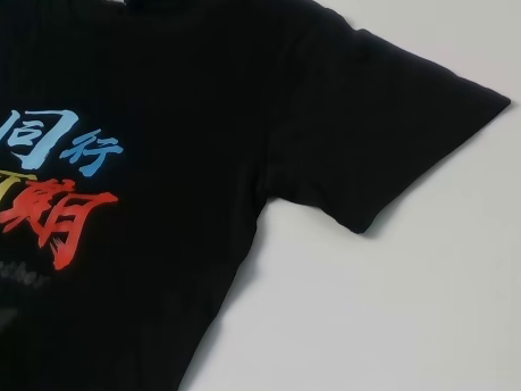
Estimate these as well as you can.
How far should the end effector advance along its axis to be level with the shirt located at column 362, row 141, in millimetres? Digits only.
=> 349
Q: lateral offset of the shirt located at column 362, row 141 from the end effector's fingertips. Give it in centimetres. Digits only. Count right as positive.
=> 7.1
